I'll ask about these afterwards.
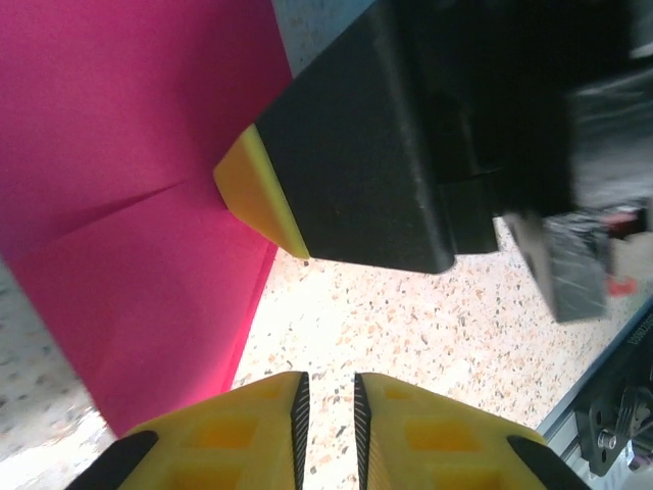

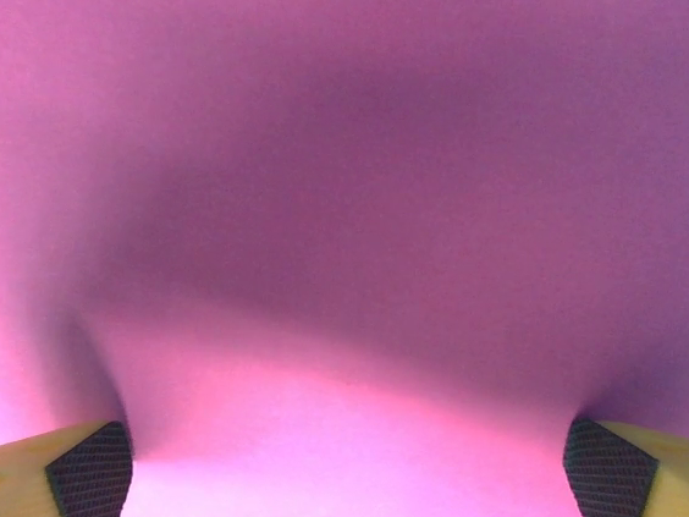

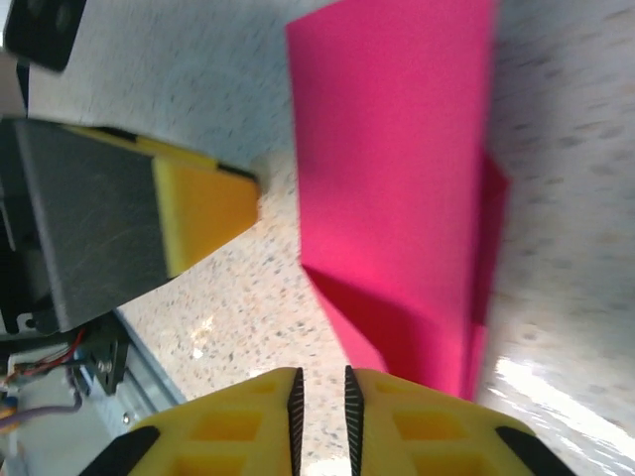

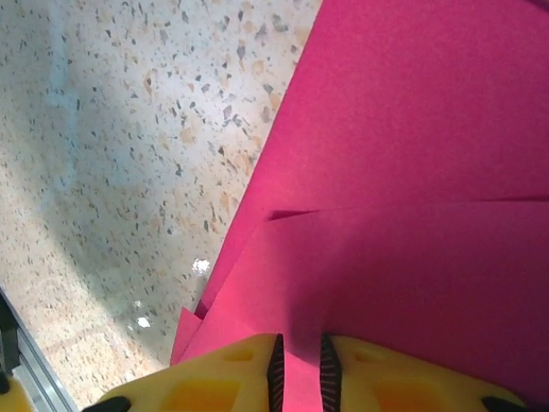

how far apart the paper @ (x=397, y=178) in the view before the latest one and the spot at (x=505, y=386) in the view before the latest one 80 mm
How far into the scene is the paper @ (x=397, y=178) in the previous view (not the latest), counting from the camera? 139 mm
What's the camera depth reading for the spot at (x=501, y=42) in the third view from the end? 67 mm
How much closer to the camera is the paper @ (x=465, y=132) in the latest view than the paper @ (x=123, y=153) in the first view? 49 mm
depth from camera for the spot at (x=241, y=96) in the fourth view 92 mm
